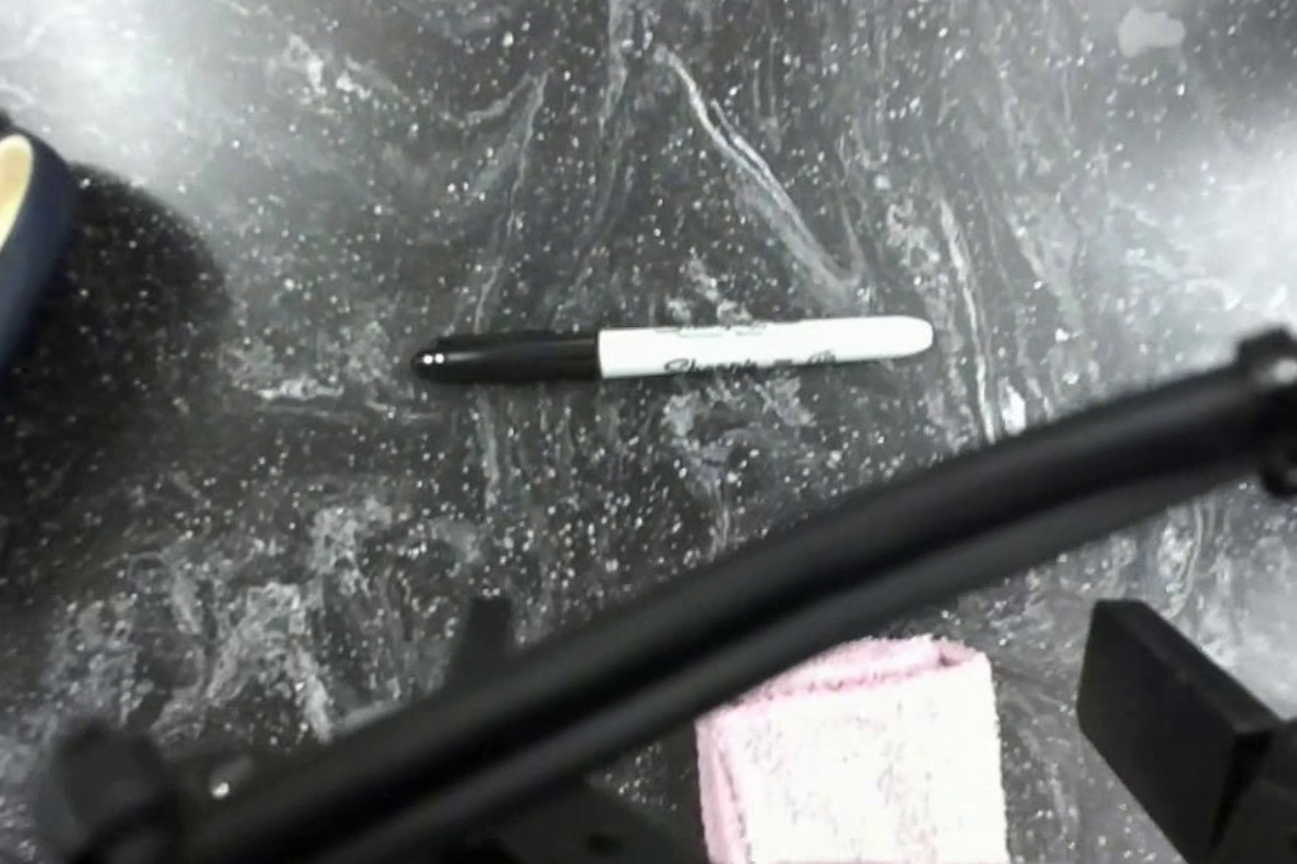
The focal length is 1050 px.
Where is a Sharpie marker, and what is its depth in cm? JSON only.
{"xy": [522, 356], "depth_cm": 28.5}
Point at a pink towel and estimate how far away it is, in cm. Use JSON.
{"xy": [848, 758], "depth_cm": 27.0}
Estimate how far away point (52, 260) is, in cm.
26.1
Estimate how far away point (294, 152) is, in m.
0.29
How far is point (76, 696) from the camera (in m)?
0.31
